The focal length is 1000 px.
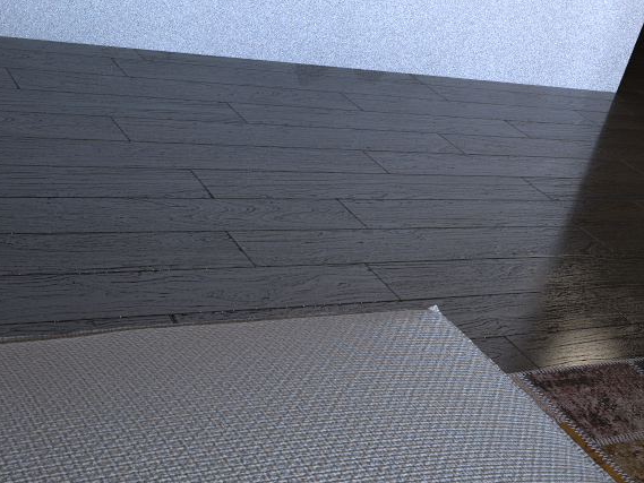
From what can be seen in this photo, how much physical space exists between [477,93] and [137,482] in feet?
9.94

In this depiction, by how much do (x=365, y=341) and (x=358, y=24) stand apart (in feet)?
8.05

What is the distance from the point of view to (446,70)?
372 centimetres

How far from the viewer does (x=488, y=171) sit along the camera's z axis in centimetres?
290

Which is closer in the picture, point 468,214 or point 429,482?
point 429,482

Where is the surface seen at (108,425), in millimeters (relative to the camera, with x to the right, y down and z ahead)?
(-179, 155, 845)

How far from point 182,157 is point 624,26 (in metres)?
2.36

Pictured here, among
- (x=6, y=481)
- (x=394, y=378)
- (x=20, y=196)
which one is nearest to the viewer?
(x=6, y=481)

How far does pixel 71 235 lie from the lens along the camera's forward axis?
194 cm

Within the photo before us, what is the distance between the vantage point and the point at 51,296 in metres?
1.73

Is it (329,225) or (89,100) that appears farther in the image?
(89,100)

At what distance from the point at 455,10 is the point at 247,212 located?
169 cm

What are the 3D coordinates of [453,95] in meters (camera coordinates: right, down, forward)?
(0.46, -0.51, 3.53)

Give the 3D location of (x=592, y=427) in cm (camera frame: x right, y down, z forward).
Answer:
(48, 33, 178)

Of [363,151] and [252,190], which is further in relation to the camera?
[363,151]

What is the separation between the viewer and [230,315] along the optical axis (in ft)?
5.99

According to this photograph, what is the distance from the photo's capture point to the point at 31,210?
199 cm

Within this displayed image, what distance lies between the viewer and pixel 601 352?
2063mm

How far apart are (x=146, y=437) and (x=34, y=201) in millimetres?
1286

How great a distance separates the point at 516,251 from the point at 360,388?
148 cm

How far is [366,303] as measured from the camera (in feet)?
6.54

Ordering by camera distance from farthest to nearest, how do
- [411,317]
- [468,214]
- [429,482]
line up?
[468,214] > [411,317] > [429,482]

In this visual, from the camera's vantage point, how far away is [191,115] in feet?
8.82
